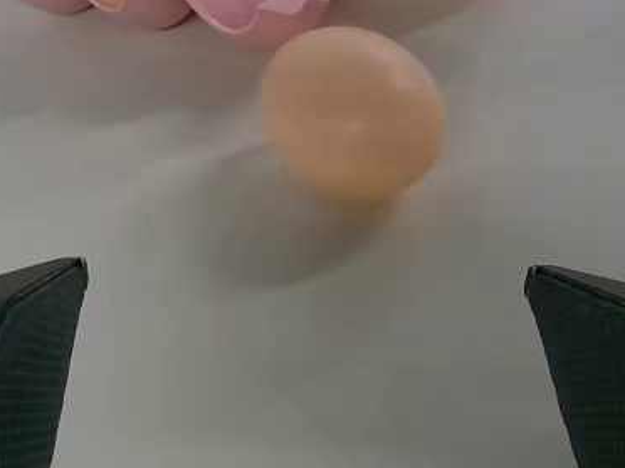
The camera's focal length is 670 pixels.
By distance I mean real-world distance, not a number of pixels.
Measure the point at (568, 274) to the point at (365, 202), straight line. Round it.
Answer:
~8 centimetres
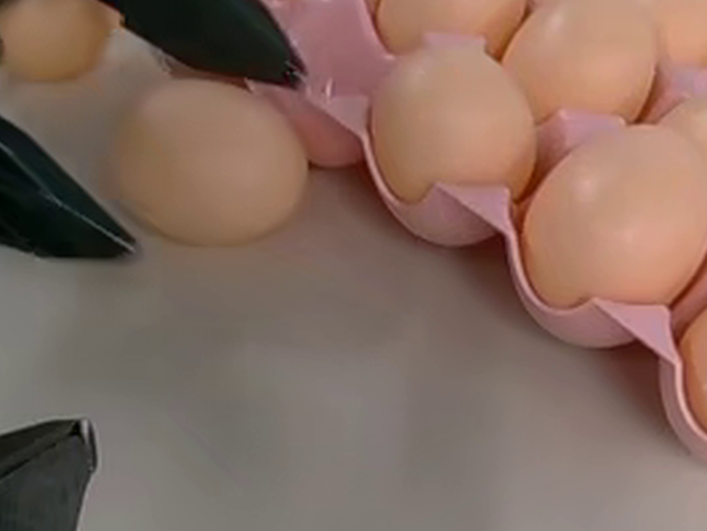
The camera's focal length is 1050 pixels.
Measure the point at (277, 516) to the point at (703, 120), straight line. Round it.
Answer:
~14 centimetres
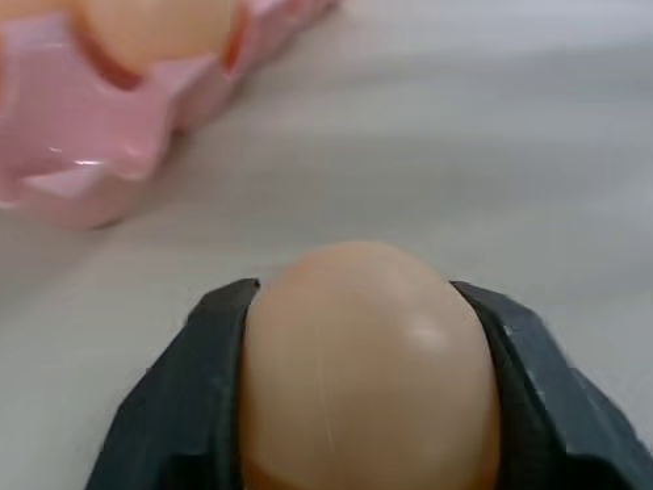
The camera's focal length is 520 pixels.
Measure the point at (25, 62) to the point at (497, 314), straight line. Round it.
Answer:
~12 centimetres
